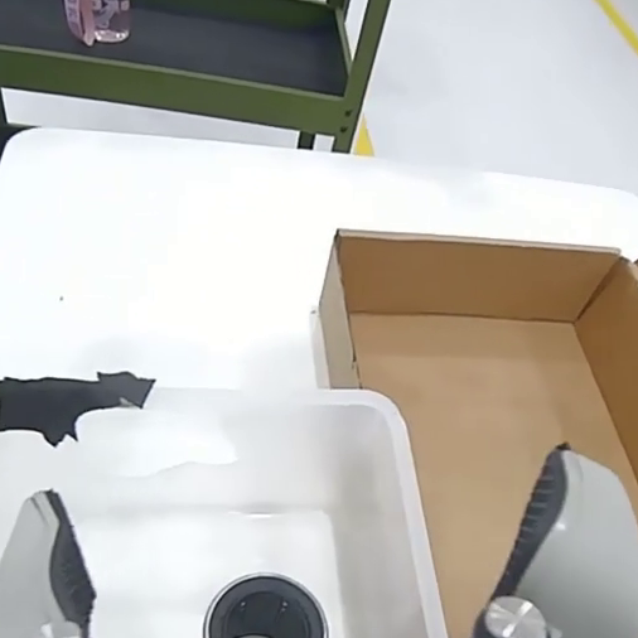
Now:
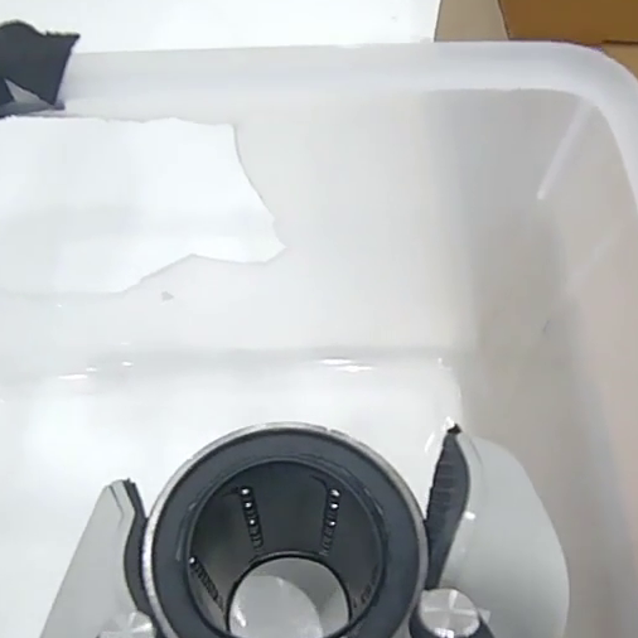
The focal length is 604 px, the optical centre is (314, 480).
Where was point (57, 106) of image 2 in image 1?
[140, 406]
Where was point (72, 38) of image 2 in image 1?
[152, 381]
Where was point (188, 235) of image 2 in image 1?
[189, 453]
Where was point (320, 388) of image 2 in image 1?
[252, 526]
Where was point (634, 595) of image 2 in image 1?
[398, 629]
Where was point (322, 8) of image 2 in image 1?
[251, 278]
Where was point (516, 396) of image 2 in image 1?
[358, 535]
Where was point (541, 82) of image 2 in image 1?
[359, 403]
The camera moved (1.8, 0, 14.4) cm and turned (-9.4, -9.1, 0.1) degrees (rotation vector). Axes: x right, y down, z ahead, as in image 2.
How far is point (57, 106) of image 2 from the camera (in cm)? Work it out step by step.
In image 1: (140, 406)
Lens distortion: too large to triangulate
Estimated depth ≈ 11.7 cm
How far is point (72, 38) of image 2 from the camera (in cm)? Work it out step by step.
In image 1: (152, 381)
Lens distortion: too large to triangulate
Estimated depth ≈ 11.1 cm
